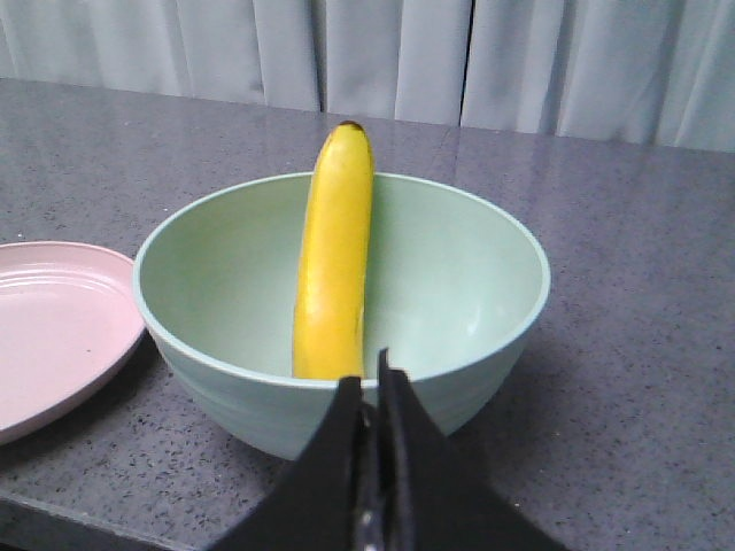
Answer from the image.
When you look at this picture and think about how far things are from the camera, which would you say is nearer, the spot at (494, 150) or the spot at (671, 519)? the spot at (671, 519)
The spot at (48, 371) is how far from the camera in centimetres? approximately 33.7 cm
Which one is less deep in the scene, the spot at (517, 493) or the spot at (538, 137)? the spot at (517, 493)
